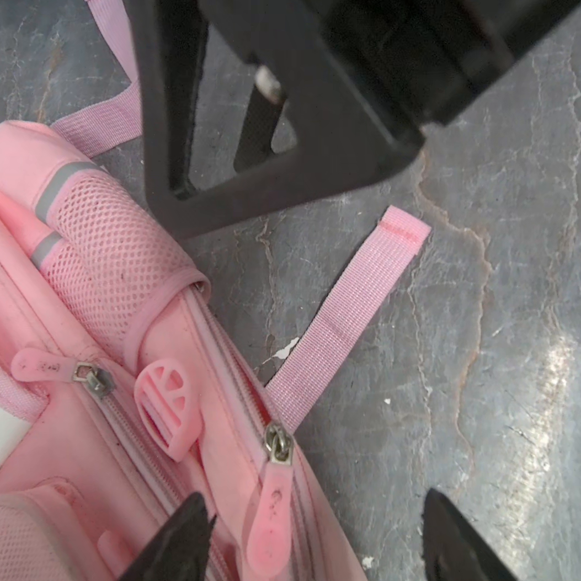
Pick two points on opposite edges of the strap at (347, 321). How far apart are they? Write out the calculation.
Actual span ~ 2.6 cm
Endpoints: (322, 304), (362, 331)
Span in pixels = sqrt((362 - 322)**2 + (331 - 304)**2) = 48 px
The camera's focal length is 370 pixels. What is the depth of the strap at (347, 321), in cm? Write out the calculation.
Depth = focal length * actual span / span in pixels = 370 * 2.6 / 48 = 20.0 cm
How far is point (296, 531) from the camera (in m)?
0.127
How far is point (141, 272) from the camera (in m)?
0.160
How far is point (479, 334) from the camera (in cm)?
18.8
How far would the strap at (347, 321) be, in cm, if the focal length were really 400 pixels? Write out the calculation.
Depth = focal length * actual span / span in pixels = 400 * 2.6 / 48 = 21.7 cm
